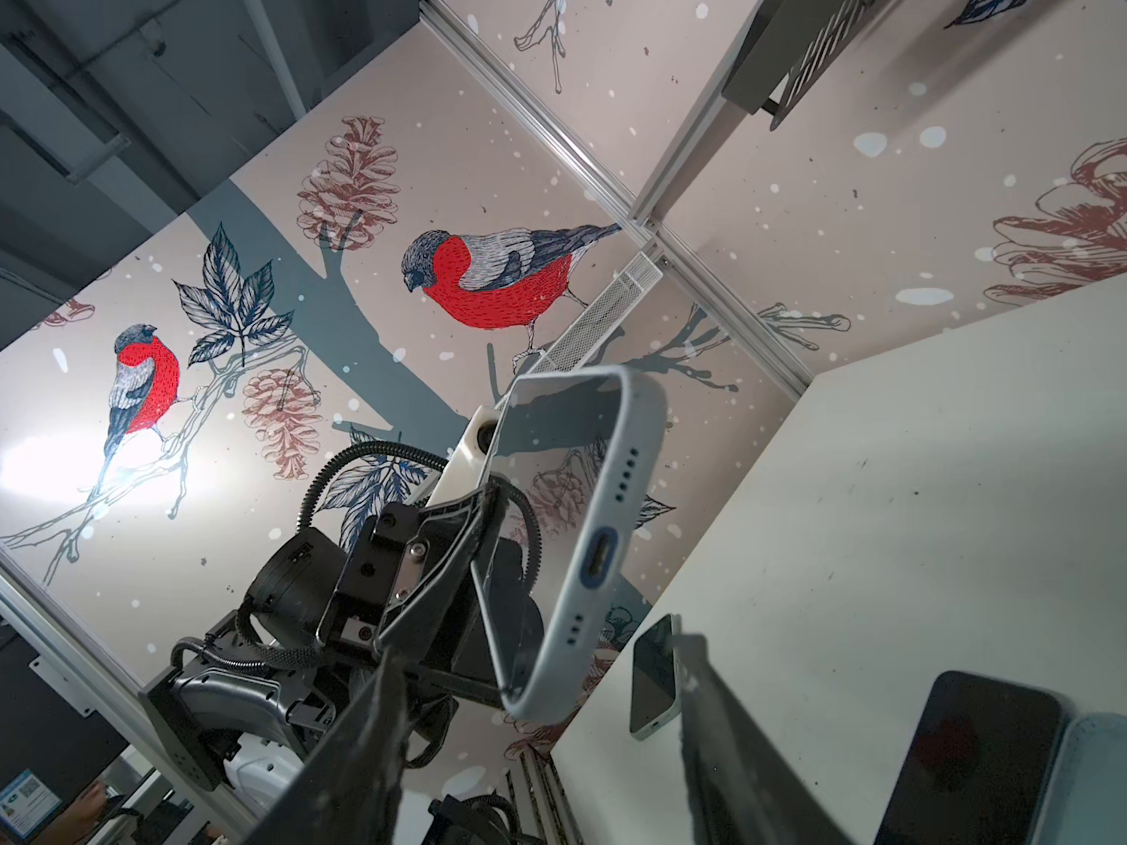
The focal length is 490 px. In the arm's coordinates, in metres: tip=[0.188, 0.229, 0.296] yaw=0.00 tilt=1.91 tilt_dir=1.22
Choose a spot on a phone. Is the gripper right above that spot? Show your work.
Phone: at (971, 779)
Spot straight below the gripper: below the image
Error right in the image ~ 0.075 m
Error up in the image ~ 0.181 m
Image right, in the arm's axes = (cos(yaw), sin(yaw)) = (cos(0.00), sin(0.00)) = (1.000, 0.000)
Image up, in the arm's axes = (-sin(yaw), cos(yaw)) = (0.000, 1.000)
Move = error right * image right + error up * image up = 0.075 * (1.000, 0.000) + 0.181 * (0.000, 1.000) = (0.075, 0.181) m
New position = tip + move = (0.188, 0.229) + (0.075, 0.181) = (0.263, 0.410) m
Distance to move = sqrt(0.075**2 + 0.181**2) = 0.196 m
Lined up (within 0.02 m)? 0.196 >= 0.02, so no
